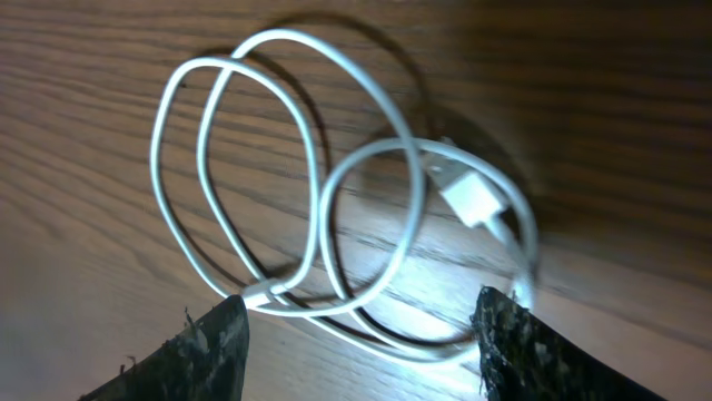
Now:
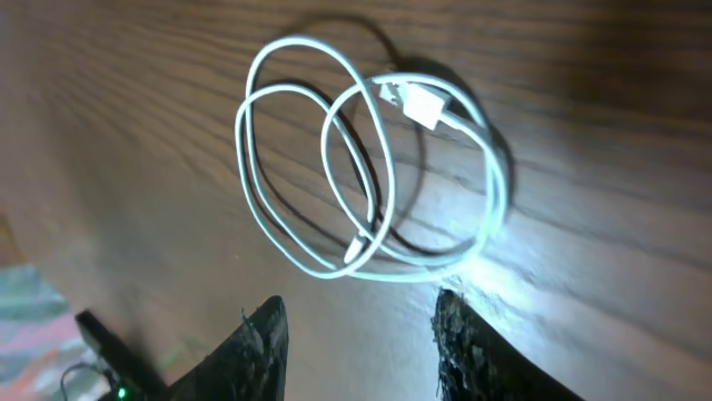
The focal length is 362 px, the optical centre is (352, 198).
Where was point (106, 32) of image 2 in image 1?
[23, 99]
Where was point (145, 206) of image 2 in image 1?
[70, 315]
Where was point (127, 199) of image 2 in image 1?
[42, 306]
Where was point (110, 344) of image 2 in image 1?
out of view
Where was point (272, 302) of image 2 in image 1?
on the gripper
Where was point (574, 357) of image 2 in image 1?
out of view
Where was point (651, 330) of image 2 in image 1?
out of view
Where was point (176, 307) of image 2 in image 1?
out of view
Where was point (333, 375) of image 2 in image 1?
out of view
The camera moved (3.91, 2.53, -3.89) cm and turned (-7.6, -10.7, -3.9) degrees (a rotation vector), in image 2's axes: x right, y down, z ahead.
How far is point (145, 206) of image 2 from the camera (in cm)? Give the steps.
Match in image 1: (70, 315)
Lens distortion: small
Without the rotation = (70, 315) rotated by (7.6, 10.7, 3.9) degrees = (167, 239)
Shift in y = 239 - 206 = 33 px
Pixels from centre = 239 - 198 = 41 px
Depth = (focal length · move down - pixels from centre · move ahead) / shift = (362 · 2.53 - 41 · (-3.89)) / 33 = (915.86 - (-159.49)) / 33 = 1075.35 / 33 = 32.6 cm
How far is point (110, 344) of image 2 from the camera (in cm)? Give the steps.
Match in image 1: out of view, so can't triangulate
Estimated depth ≈ 57.5 cm
